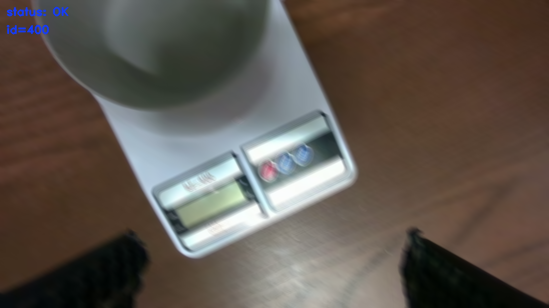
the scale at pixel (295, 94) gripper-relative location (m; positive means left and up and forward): -0.014, 0.021, 0.134
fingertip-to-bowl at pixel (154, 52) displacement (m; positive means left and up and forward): 0.081, 0.053, 0.125
